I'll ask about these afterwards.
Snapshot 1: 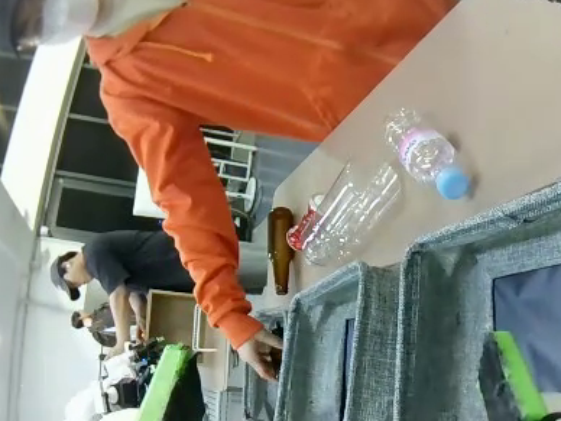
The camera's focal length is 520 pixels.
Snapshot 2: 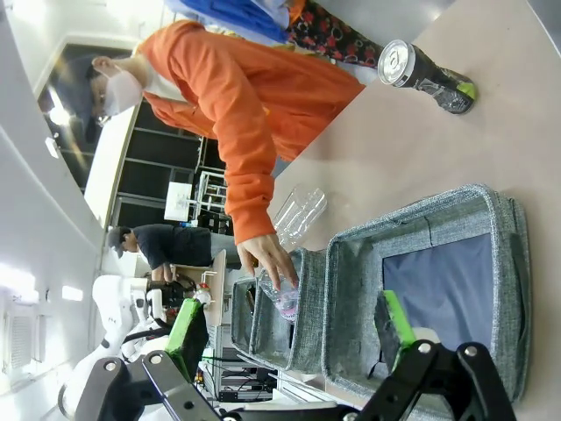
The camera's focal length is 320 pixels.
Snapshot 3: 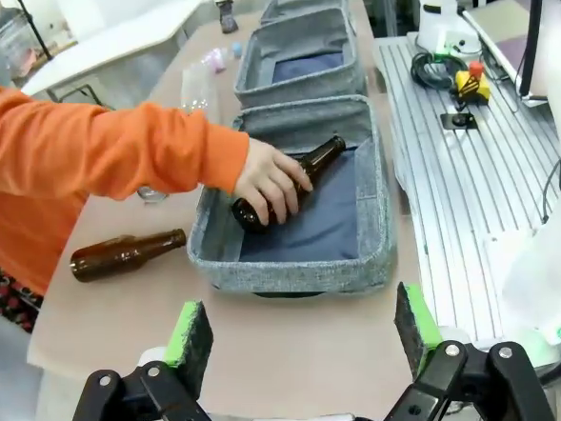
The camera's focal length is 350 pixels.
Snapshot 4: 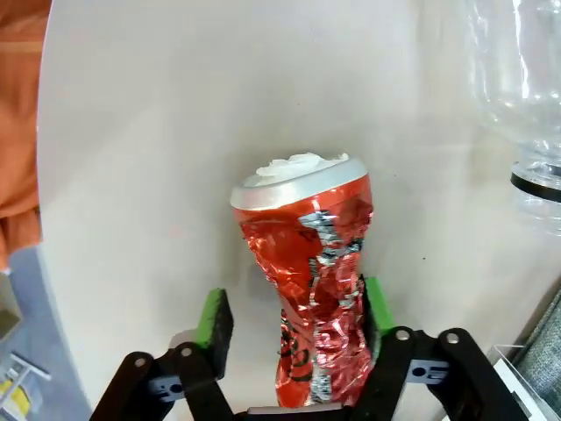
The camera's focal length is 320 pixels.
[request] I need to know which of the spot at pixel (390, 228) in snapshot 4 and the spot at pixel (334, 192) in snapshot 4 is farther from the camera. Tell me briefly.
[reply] My answer is the spot at pixel (390, 228) in snapshot 4.
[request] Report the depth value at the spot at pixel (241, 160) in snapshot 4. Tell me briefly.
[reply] 0.138 m.
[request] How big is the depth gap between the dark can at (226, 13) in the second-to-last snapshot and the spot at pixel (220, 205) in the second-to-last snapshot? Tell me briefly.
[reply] Depth difference is 0.494 m.
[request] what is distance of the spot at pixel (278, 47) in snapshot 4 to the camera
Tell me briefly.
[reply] Looks like 0.119 m.
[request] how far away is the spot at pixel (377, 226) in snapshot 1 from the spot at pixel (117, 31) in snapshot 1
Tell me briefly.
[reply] The distance is about 0.520 m.
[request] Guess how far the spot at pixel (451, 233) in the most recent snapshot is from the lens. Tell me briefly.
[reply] I'd say 0.141 m.
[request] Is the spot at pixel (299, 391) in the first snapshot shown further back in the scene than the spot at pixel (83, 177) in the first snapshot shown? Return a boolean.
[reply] false
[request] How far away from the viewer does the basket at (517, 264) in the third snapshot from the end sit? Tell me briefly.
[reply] 0.238 m, roughly.
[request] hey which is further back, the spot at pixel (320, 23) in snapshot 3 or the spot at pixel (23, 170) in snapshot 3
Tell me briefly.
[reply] The spot at pixel (320, 23) in snapshot 3, by depth.
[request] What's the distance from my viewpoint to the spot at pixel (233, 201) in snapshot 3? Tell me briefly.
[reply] 0.497 m from the camera.
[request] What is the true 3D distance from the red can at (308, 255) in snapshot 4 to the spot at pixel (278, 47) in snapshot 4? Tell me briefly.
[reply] Somewhere around 0.085 m.
